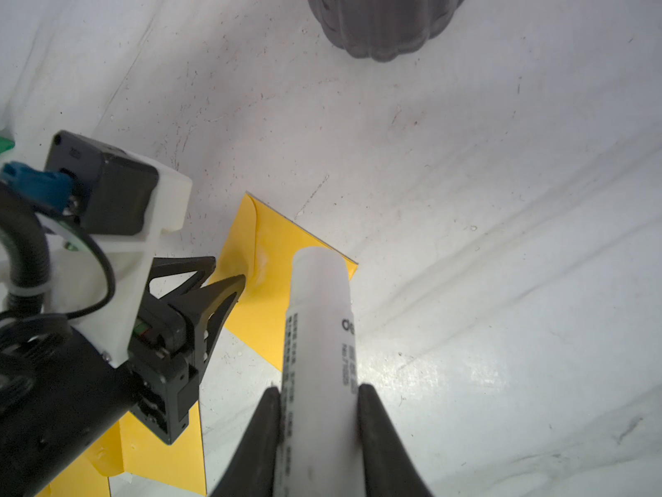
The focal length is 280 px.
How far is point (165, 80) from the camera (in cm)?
25.5
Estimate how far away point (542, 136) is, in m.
0.172
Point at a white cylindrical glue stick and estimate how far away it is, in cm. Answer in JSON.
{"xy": [320, 451], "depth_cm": 6.7}
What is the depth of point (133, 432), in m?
0.302
